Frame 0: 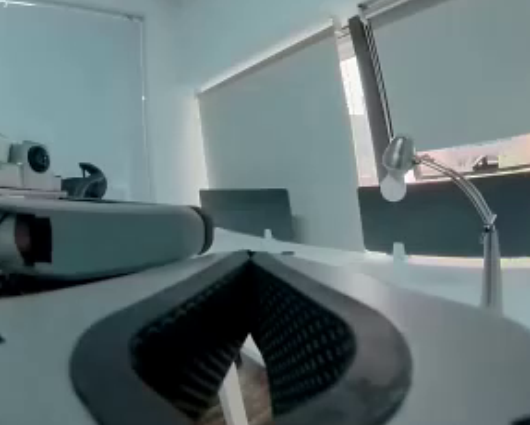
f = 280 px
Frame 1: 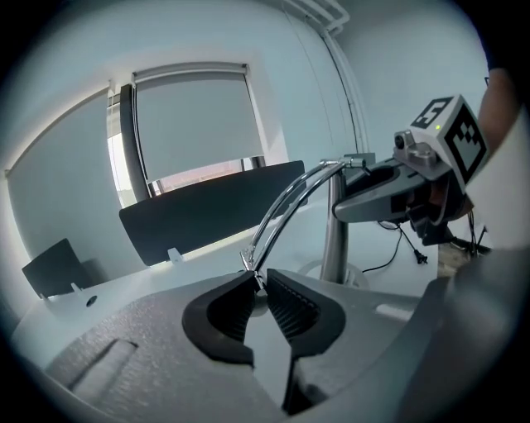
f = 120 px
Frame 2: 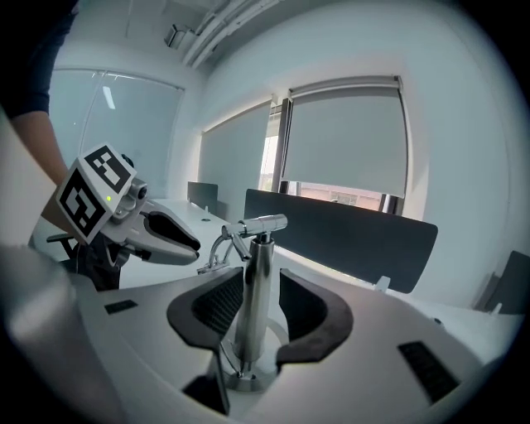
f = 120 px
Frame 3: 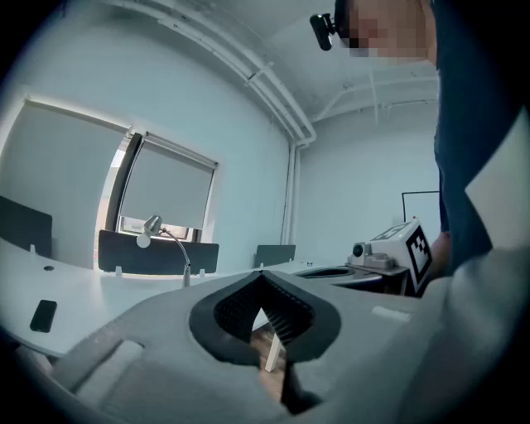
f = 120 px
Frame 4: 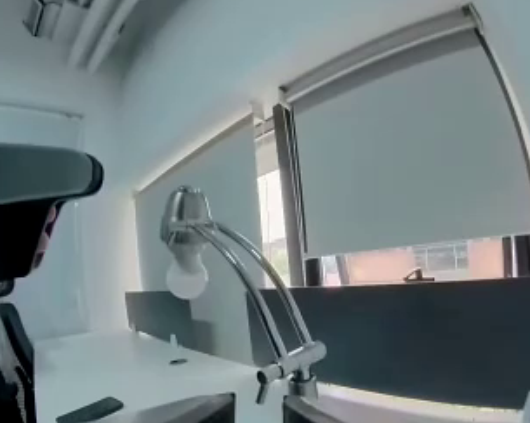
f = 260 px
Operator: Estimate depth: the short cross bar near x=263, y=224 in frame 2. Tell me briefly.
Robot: Depth: 0.11 metres.
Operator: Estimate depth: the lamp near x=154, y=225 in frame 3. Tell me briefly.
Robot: 0.35 metres from the camera.
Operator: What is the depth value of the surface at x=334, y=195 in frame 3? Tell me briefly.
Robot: Roughly 1.66 metres from the viewpoint.
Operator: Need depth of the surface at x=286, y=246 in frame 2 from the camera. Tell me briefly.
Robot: The surface at x=286, y=246 in frame 2 sits about 0.53 metres away.
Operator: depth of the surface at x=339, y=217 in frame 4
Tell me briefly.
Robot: Looks like 0.85 metres.
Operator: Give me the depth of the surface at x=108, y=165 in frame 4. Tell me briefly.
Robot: About 1.84 metres.
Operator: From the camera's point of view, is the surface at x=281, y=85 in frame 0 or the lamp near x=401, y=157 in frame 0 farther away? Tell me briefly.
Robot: The surface at x=281, y=85 in frame 0 sits farther back.
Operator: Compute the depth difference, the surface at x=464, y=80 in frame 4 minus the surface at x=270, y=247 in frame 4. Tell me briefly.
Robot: About -0.39 metres.
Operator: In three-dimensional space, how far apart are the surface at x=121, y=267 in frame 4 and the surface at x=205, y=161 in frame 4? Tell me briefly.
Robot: I get 1.06 metres.
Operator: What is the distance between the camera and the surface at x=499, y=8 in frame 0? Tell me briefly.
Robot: Depth: 0.63 metres.
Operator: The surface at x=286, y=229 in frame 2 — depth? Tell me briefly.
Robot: It's roughly 0.53 metres from the lens.
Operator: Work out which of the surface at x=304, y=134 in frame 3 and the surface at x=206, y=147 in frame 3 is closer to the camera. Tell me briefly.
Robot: That's the surface at x=206, y=147 in frame 3.
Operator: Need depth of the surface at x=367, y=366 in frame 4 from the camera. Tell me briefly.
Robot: 0.46 metres from the camera.
